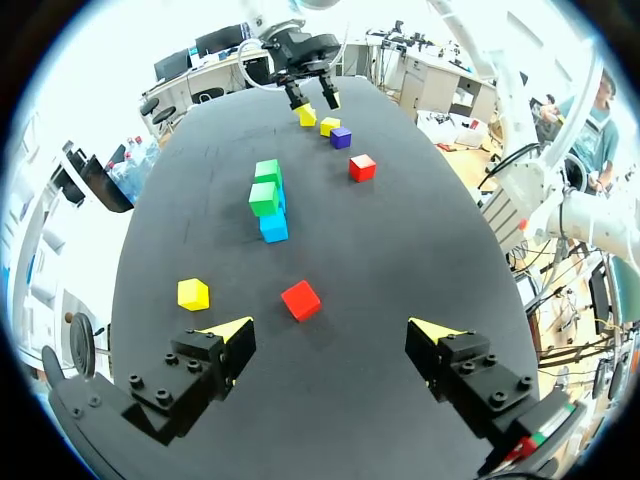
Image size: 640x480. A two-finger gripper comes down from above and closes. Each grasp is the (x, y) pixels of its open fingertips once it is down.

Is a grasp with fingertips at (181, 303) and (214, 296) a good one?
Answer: Yes

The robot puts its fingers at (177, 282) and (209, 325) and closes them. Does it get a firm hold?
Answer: Yes

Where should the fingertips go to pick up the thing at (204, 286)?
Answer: [[202, 270], [204, 324]]

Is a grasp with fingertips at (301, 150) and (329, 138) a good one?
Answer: No

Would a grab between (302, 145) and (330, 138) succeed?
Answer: No

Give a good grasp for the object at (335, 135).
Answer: [[327, 147], [353, 137]]

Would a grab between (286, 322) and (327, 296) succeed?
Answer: Yes

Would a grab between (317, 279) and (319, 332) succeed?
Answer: No

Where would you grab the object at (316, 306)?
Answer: [[283, 316], [322, 291]]

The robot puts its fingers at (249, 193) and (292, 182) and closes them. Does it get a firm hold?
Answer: Yes

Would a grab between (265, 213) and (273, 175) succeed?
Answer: No

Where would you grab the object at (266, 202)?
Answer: [[245, 200], [294, 186]]

